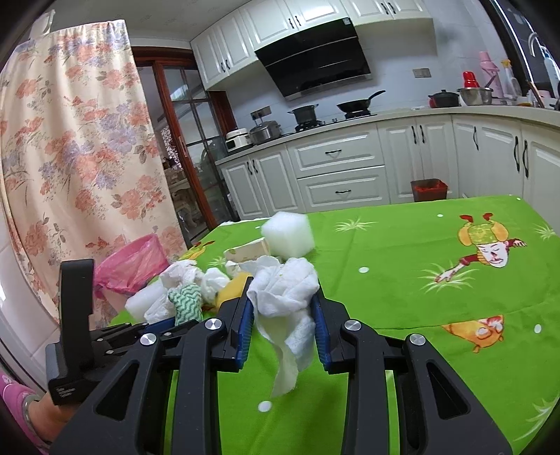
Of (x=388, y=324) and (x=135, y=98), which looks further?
(x=135, y=98)

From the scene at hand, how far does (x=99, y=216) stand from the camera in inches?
20.26

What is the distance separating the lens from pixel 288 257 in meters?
0.327

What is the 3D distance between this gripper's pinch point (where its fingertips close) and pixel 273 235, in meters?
0.193

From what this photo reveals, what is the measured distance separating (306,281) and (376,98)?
2.117 metres

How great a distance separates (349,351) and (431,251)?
0.249m

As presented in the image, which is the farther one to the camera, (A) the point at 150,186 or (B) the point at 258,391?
(A) the point at 150,186

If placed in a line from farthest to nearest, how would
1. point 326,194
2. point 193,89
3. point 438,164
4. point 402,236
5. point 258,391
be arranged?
point 193,89, point 326,194, point 438,164, point 402,236, point 258,391

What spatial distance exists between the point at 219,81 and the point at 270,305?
2.392m

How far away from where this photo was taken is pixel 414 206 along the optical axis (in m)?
0.357

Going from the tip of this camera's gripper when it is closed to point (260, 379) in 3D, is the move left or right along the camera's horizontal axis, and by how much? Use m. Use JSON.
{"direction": "left", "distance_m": 0.021}

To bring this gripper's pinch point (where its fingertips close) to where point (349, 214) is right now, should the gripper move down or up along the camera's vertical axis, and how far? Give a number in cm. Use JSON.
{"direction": "up", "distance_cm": 7.2}

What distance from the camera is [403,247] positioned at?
0.271 m

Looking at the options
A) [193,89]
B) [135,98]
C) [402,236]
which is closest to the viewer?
[402,236]

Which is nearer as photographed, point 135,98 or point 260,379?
point 260,379

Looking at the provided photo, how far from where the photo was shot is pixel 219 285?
0.272m

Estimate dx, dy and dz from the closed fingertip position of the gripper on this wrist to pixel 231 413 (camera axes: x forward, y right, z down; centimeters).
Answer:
(0.8, -4.5, 12.6)

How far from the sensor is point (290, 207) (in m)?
1.943

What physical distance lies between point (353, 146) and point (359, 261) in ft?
4.609

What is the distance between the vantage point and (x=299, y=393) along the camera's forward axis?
0.469 feet

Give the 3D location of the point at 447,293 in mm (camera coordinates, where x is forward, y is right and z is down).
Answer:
(172, 177, 66)

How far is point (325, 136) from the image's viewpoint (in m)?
1.495

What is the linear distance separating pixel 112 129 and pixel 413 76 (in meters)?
2.232

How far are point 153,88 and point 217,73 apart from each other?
677 mm

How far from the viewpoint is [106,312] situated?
524mm

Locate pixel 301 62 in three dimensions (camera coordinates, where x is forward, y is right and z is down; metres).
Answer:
(1.488, 0.182, -1.505)

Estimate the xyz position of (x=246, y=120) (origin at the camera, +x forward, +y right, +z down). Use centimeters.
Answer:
(225.8, -40.3, -129.6)
